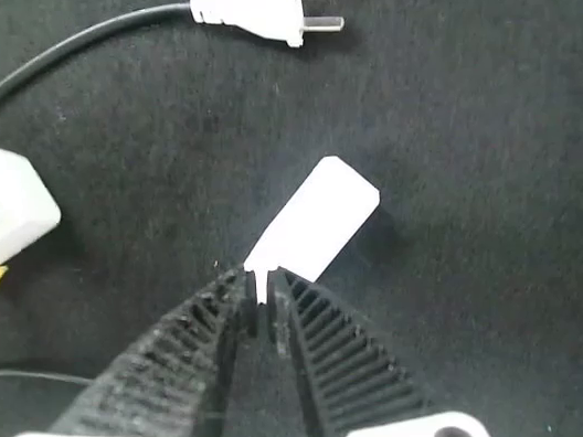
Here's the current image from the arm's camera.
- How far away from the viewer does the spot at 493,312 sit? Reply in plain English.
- It's 172 millimetres away.
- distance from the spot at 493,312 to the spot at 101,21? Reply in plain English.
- About 173 millimetres.
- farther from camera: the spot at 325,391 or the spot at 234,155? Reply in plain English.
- the spot at 234,155
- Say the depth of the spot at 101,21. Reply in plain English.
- Its depth is about 184 millimetres.
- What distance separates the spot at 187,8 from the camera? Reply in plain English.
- Approximately 181 millimetres.
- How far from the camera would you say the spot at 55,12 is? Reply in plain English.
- Estimated at 185 millimetres.
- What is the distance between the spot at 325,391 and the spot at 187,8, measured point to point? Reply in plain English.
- ~147 millimetres
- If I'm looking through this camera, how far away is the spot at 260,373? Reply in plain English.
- 175 millimetres.
